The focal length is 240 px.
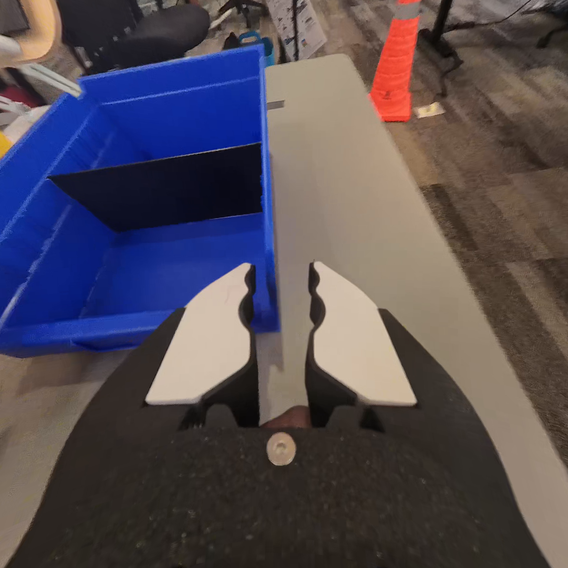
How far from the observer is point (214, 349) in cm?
7.6

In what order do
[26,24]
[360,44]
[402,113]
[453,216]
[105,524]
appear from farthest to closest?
[360,44] → [402,113] → [453,216] → [26,24] → [105,524]

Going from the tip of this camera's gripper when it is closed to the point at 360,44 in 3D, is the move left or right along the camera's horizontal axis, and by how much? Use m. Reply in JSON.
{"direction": "right", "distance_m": 0.706}

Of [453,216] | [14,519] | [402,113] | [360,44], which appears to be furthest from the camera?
[360,44]

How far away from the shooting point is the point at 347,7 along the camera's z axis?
279.8 centimetres

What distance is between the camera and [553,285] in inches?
34.18

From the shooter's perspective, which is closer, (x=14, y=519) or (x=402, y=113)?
(x=14, y=519)

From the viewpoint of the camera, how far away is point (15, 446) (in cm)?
17.5

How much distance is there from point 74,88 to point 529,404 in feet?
2.330

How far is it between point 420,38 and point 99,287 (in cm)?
317.4

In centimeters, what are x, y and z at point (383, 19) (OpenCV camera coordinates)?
(102.1, -270.7, 244.3)

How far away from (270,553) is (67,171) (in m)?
0.325

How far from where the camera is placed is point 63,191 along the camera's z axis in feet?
0.745

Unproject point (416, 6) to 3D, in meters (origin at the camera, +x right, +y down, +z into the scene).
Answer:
(0.650, -1.359, 1.169)

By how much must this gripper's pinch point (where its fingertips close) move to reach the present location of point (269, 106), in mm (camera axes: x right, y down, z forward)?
(-23, -287, 255)

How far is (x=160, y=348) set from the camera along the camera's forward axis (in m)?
0.076

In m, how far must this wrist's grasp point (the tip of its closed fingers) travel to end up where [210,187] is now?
0.143

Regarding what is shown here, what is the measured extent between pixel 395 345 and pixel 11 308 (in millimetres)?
257

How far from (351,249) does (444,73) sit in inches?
92.61

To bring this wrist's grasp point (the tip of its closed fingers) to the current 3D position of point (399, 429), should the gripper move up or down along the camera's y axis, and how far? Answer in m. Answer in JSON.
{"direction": "down", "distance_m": 0.044}

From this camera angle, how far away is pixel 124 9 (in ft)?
3.863

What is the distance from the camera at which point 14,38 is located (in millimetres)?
294

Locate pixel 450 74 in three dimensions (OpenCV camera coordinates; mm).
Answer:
(1202, -1509, 1718)

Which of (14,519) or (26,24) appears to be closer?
(14,519)

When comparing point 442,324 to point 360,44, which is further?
point 360,44

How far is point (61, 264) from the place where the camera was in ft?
0.709

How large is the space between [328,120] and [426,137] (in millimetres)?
1424
